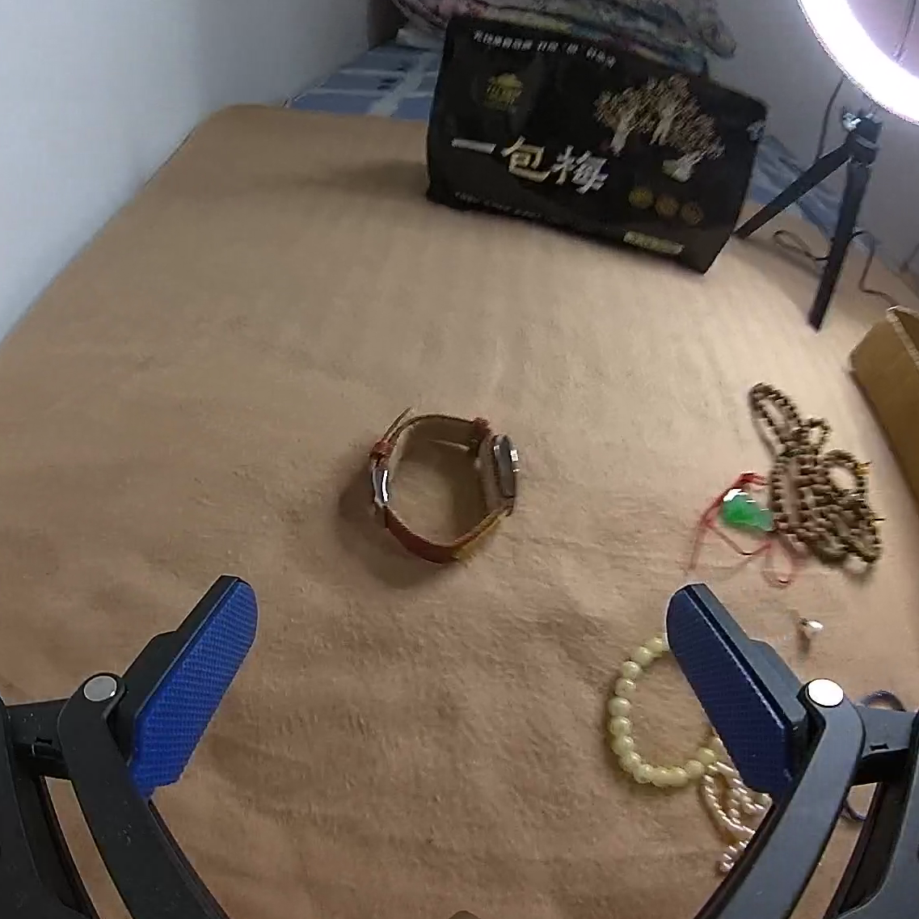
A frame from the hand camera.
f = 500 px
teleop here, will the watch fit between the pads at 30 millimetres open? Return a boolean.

False

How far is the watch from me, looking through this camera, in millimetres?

Around 205 millimetres

